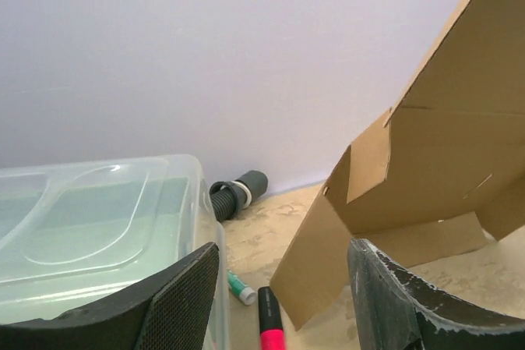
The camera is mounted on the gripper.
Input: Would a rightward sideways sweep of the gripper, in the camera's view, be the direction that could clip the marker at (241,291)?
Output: No
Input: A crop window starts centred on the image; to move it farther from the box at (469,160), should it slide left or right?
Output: Left
